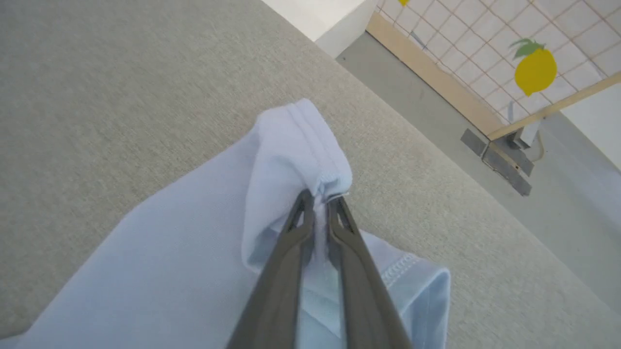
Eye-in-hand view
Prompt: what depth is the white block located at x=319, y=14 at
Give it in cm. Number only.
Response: 49.0

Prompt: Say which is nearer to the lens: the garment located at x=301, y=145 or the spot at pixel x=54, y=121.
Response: garment located at x=301, y=145

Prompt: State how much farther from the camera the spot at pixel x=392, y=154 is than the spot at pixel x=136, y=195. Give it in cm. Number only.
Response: 5.3

